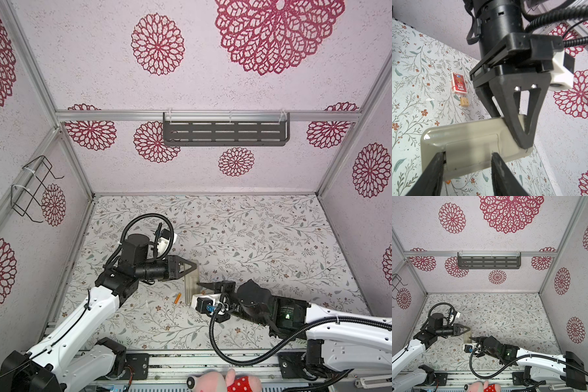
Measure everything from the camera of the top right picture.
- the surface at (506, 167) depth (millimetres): 79
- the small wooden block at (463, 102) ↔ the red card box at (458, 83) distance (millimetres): 75
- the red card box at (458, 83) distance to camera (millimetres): 420
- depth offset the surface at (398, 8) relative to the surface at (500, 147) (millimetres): 263
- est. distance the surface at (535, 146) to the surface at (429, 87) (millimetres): 613
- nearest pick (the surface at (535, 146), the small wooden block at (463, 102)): small wooden block at (463, 102)
